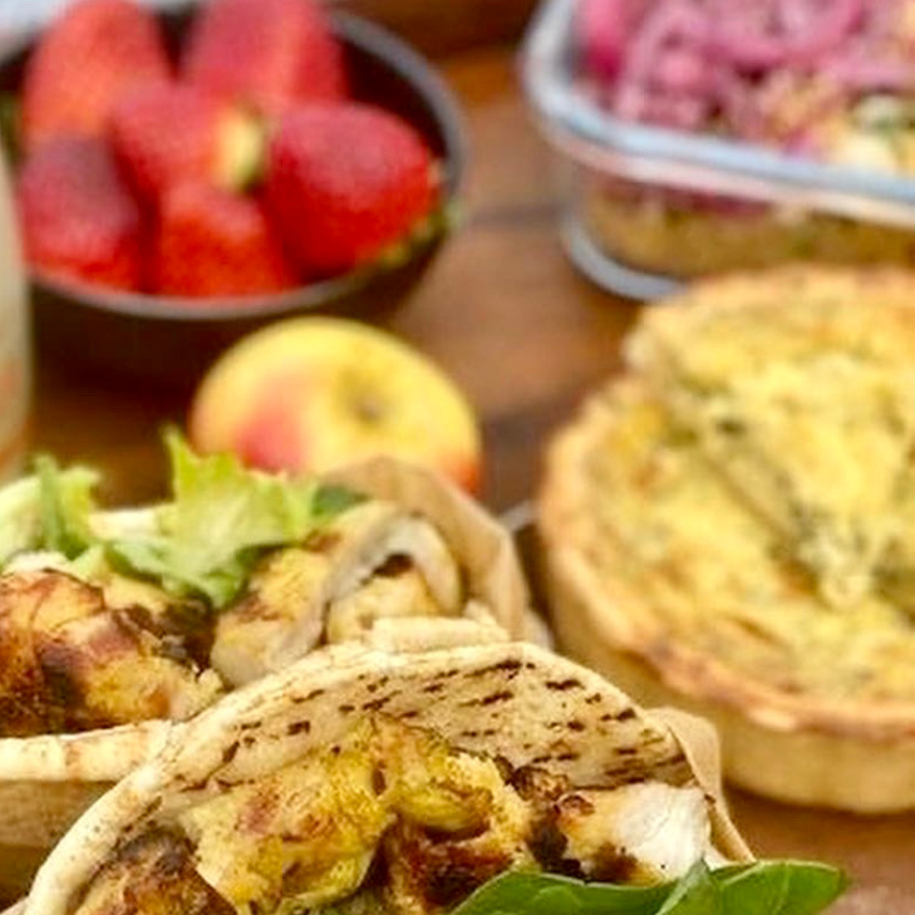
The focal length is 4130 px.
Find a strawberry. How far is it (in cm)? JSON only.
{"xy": [345, 183], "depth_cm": 106.7}
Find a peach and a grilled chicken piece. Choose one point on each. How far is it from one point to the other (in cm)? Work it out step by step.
Peach: at (334, 403), depth ≈ 102.6 cm
Grilled chicken piece: at (58, 660), depth ≈ 86.0 cm
Offset in the image plane ≈ 8.9 cm
Depth offset = 102.6 - 86.0 = 16.6 cm
Total distance = √(offset in the image plane² + depth offset²) = √(8.9² + 16.6²) = 18.8 cm
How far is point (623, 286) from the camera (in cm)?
112.9
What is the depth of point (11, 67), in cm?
115.3
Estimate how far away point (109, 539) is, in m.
0.913
